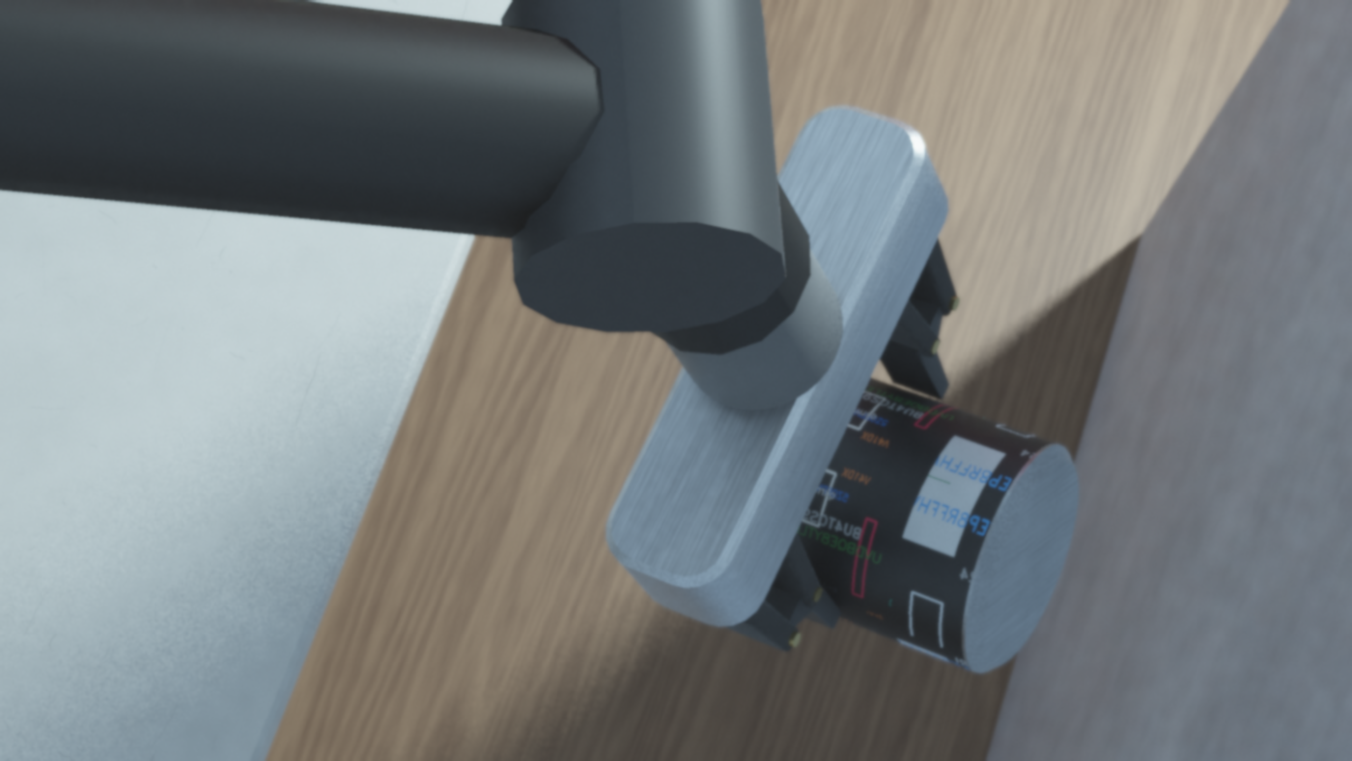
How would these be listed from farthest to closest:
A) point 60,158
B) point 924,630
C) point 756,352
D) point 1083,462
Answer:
point 1083,462 > point 924,630 > point 756,352 > point 60,158

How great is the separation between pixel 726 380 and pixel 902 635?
15.3cm

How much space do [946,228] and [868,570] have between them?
976mm

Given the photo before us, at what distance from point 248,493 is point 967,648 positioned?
0.916 ft

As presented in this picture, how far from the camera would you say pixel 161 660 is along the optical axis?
1.026 m

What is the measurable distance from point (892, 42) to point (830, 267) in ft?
3.612

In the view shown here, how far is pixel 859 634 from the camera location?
1.761 m

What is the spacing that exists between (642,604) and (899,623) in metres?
0.841

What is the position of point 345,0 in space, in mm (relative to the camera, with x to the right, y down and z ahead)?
(-123, -141, 1131)

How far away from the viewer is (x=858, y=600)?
920 millimetres

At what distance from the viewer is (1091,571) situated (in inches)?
62.94

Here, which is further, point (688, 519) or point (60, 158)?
point (688, 519)

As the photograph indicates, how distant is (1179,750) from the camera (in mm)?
1202

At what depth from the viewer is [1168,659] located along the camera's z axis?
4.245 ft

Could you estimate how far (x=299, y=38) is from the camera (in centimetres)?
67.3

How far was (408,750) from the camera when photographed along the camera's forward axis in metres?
1.701

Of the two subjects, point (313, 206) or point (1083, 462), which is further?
point (1083, 462)

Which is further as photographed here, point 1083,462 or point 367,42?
point 1083,462

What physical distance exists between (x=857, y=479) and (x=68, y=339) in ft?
1.023

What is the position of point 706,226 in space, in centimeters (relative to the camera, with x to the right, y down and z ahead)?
(0.7, -3.5, 69.0)

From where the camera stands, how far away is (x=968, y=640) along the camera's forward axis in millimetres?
905

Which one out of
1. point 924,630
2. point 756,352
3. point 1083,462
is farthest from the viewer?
point 1083,462

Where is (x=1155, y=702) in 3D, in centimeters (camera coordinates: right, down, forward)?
(20.3, 13.7, 128.9)
